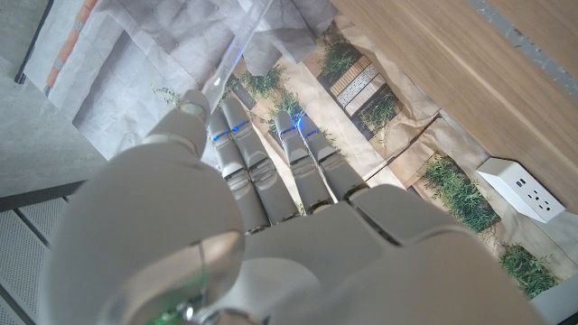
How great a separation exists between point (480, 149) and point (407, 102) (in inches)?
8.15

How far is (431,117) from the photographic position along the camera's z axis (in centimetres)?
51.6

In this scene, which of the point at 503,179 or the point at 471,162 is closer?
the point at 503,179

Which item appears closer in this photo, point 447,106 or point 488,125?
point 488,125

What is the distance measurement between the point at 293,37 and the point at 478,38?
397mm

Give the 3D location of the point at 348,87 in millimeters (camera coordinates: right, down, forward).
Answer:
(167, -192, 527)

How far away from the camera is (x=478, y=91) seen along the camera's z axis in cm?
36.7

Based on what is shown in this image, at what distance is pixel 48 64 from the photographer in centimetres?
72.5

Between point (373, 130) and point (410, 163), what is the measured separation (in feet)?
0.398

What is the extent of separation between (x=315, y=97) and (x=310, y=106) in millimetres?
27

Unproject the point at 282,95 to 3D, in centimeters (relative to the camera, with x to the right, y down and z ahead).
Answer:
(-0.6, -18.2, 55.7)

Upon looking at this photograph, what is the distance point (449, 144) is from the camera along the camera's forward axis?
51.0 centimetres

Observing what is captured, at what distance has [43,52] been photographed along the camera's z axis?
721mm

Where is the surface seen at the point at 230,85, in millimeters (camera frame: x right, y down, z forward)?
(-156, -218, 587)

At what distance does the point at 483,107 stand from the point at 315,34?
1.312 ft

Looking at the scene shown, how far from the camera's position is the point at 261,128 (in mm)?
588

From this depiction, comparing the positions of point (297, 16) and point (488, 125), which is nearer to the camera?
point (488, 125)

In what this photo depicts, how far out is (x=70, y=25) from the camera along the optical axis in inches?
26.92

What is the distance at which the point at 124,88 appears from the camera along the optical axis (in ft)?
2.213

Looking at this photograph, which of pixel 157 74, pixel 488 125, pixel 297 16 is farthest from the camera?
pixel 157 74

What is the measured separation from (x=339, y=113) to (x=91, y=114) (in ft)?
2.742

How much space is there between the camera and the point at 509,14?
237 mm

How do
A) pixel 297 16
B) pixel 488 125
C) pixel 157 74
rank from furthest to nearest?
pixel 157 74 > pixel 297 16 > pixel 488 125
